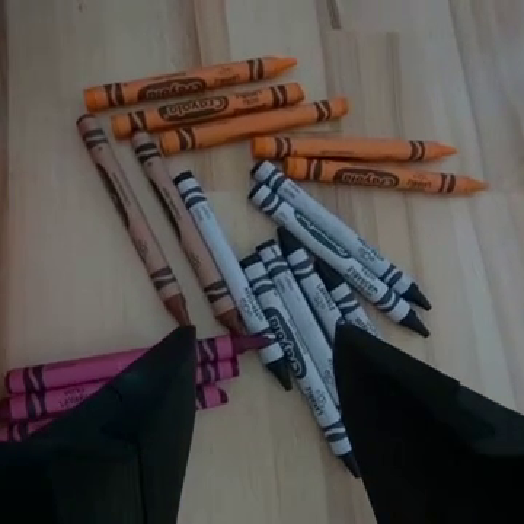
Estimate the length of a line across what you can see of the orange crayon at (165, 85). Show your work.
Actual size ≈ 9.0 cm
Opposite edges: (85, 100), (295, 63)
Apparent size = √((295 − 85)² + (100 − 63)²) = 213 px
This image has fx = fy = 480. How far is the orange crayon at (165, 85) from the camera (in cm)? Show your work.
Distance from the camera = focal length × actual size / apparent size = 480 × 9.0 / 213 = 20.3 cm
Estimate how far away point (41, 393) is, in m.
0.161
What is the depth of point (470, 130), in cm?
21.8
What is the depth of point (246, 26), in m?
0.210
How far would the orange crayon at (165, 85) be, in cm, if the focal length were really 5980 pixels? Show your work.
Distance from the camera = focal length × actual size / apparent size = 5980 × 9.0 / 213 = 252.7 cm
